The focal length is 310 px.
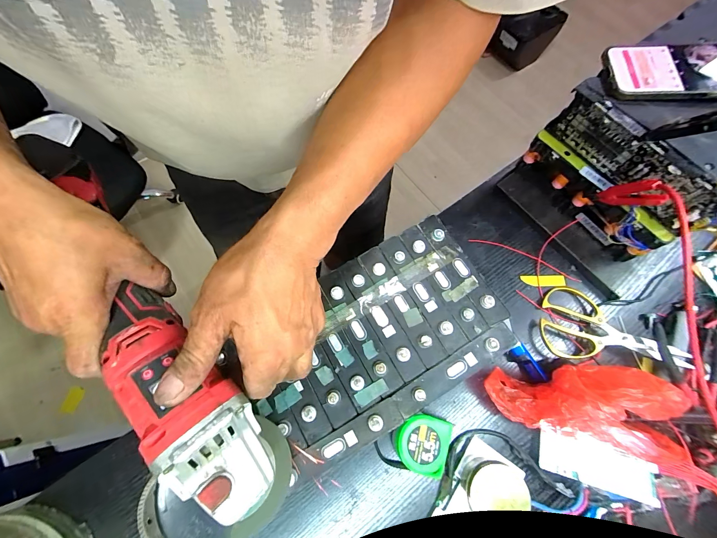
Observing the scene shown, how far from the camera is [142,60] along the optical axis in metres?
0.18

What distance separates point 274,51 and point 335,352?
26.9cm

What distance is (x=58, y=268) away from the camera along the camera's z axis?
216 mm

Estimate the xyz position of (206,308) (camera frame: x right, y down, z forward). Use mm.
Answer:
(-104, 27, 210)

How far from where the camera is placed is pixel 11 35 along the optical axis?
17.8cm

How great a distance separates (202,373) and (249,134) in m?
0.19

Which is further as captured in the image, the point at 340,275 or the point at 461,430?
the point at 461,430

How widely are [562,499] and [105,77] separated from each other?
59.0 cm

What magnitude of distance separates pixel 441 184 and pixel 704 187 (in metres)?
1.06

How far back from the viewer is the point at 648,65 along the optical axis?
14.73 inches

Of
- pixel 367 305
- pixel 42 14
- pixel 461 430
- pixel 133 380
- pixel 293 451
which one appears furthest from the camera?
pixel 461 430

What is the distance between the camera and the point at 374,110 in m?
0.22

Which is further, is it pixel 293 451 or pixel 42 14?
pixel 293 451

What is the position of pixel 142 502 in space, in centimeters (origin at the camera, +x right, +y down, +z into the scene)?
(-25.9, 28.0, 36.8)

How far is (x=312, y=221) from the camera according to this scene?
219 millimetres

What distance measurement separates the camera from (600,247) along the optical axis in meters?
0.46

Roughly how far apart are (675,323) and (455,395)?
329 mm

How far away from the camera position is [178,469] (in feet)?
0.68

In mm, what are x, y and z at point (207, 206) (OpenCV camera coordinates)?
(-249, -104, 509)

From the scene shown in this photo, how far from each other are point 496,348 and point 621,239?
0.831 feet

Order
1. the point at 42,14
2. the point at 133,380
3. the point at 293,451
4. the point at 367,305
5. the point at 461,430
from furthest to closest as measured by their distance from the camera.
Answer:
the point at 461,430, the point at 367,305, the point at 293,451, the point at 133,380, the point at 42,14

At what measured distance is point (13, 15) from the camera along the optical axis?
156 millimetres
